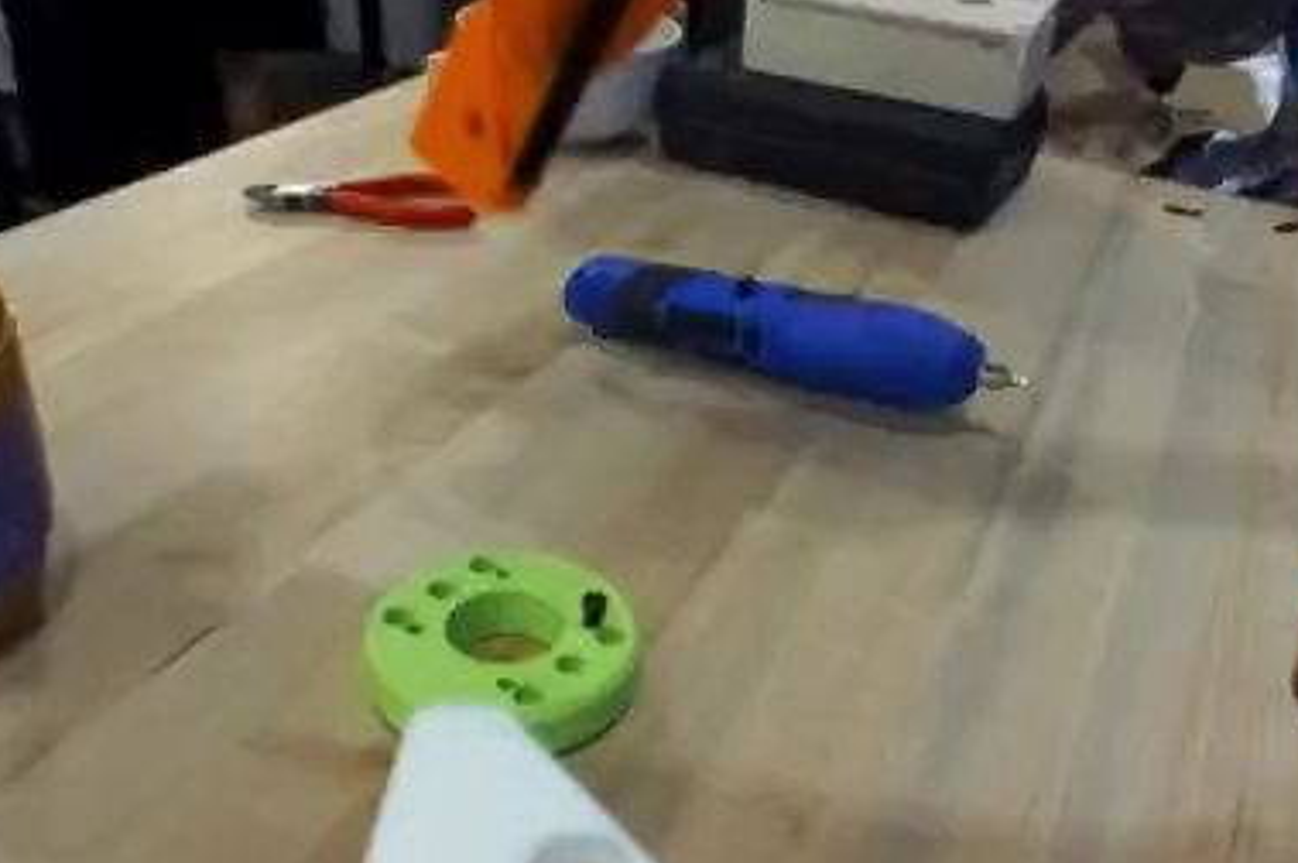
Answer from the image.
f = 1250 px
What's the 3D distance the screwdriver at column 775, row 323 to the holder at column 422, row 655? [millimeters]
263 mm.
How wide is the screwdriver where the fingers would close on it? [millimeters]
44 mm.
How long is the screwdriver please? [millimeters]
209 mm.
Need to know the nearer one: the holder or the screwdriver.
The holder.
